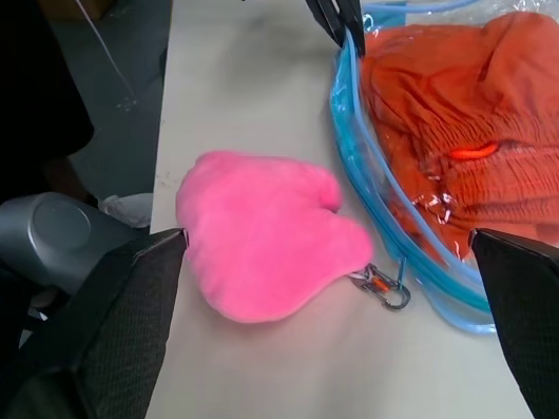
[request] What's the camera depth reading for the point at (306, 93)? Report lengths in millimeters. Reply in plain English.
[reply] The camera's distance to the point at (306, 93) comes out to 321 millimetres.
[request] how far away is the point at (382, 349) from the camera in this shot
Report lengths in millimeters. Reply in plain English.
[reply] The depth at the point at (382, 349) is 206 millimetres.
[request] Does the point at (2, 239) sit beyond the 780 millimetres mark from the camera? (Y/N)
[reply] N
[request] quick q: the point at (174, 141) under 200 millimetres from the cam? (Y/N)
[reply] N
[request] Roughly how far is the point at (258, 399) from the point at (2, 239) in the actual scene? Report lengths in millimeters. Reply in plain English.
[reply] The 3D distance between the point at (258, 399) and the point at (2, 239) comes to 304 millimetres.
